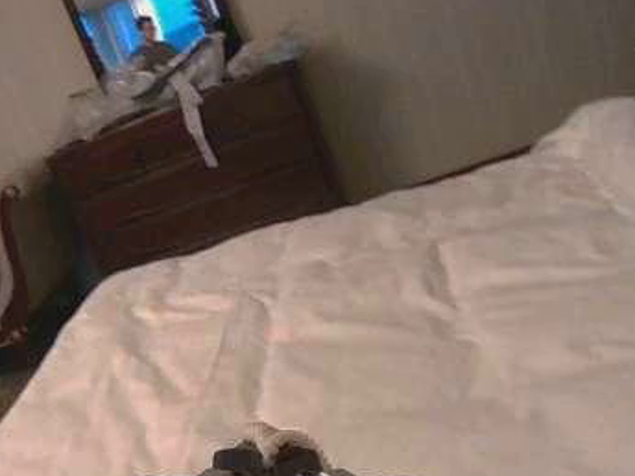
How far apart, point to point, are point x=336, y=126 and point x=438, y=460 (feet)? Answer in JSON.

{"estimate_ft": 9.8}

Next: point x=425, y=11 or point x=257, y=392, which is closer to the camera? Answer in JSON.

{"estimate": "point x=257, y=392"}

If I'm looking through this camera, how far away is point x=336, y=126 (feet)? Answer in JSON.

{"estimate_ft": 11.8}

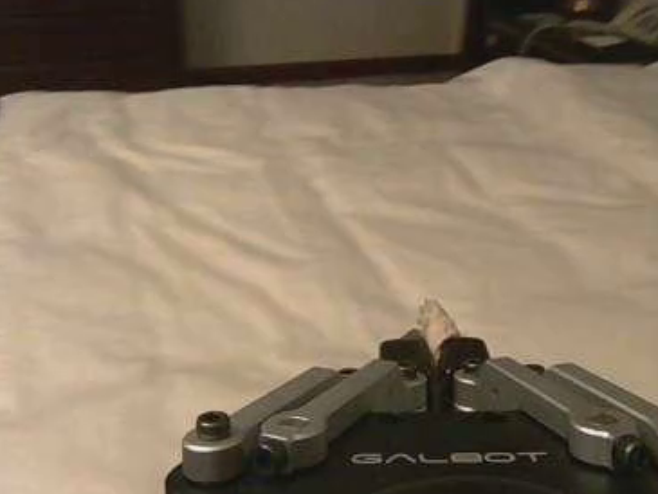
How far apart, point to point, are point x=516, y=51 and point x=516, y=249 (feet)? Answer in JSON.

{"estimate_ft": 5.1}

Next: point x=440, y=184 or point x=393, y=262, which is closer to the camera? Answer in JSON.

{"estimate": "point x=393, y=262"}

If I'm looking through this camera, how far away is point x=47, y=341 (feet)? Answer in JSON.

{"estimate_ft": 2.7}

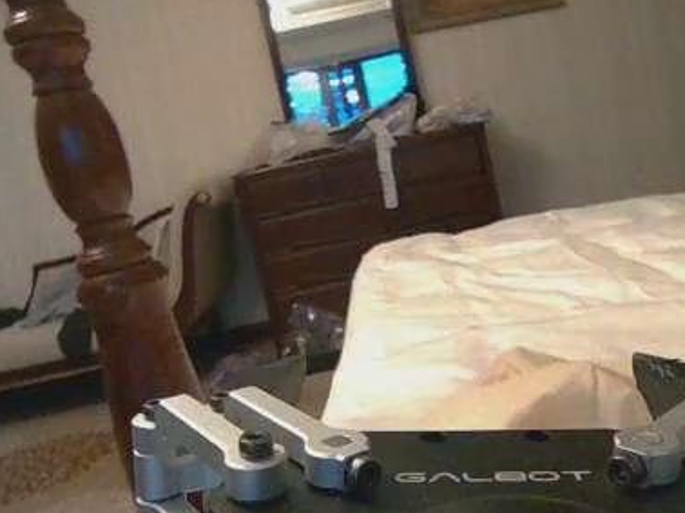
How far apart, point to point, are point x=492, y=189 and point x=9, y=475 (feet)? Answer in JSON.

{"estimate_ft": 7.4}

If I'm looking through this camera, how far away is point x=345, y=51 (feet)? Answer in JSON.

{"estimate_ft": 12.0}

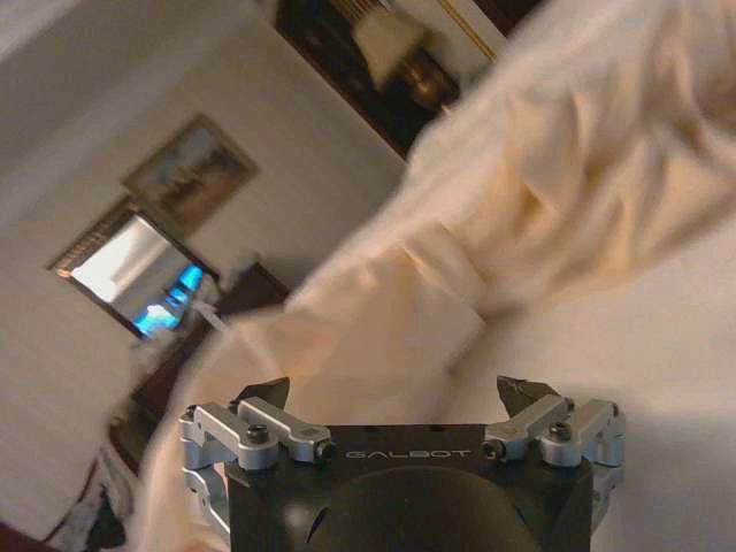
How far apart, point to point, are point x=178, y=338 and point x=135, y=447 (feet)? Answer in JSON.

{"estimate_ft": 2.3}

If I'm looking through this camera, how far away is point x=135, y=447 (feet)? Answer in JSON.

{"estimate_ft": 8.8}

